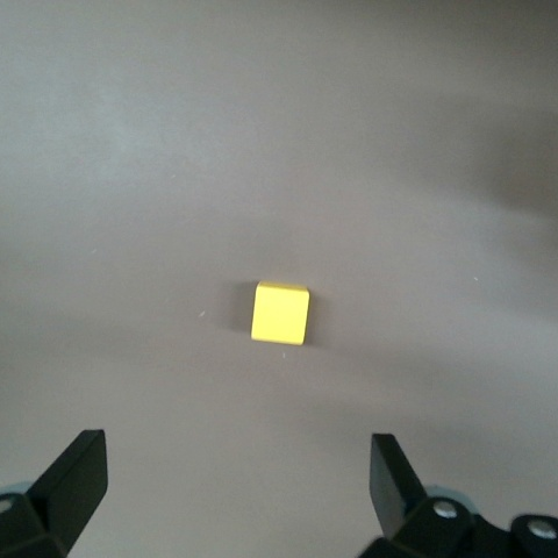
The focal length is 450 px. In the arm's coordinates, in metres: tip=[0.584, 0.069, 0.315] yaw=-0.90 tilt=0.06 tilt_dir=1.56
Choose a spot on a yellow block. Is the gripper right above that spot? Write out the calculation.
Yellow block: pixel (281, 305)
Where the gripper would land: (271, 322)
Offset right in the image ≈ 0.009 m
Offset up in the image ≈ 0.017 m
Image right, in the arm's axes = (cos(yaw), sin(yaw)) = (cos(-0.90), sin(-0.90)) = (0.622, -0.783)
Image up, in the arm's axes = (-sin(yaw), cos(yaw)) = (0.783, 0.622)
Move = offset right × image right + offset up × image up = 0.009 × (0.622, -0.783) + 0.017 × (0.783, 0.622) = (0.019, 0.004) m
Target = tip + move = (0.584, 0.069) + (0.019, 0.004) = (0.603, 0.073) m
Length of the move = √(0.019² + 0.004²) = 0.019 m
Lined up (within 0.02 m)? 0.019 < 0.02, so yes
